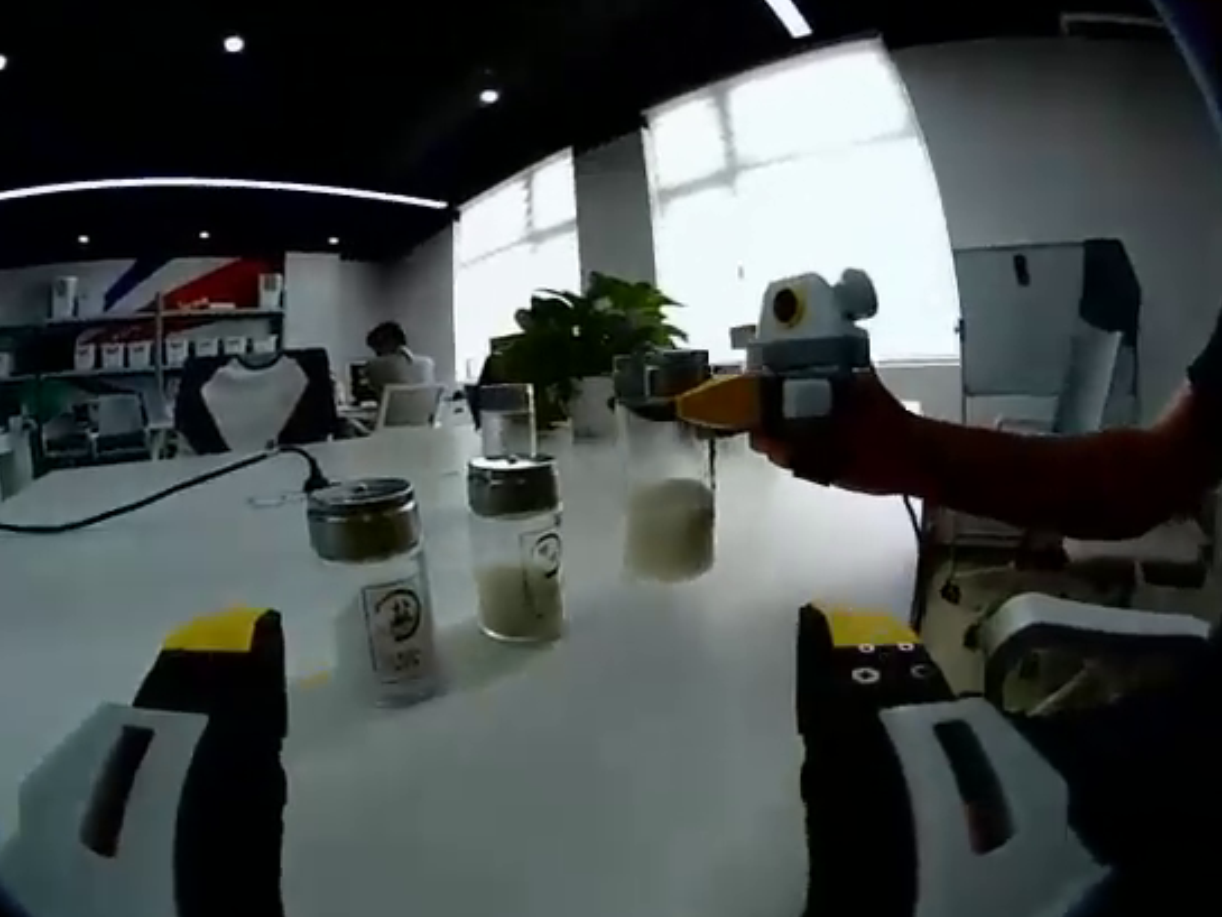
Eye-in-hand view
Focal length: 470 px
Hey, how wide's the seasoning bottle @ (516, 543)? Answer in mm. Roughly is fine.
42
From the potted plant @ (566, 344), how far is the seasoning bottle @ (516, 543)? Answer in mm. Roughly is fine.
833
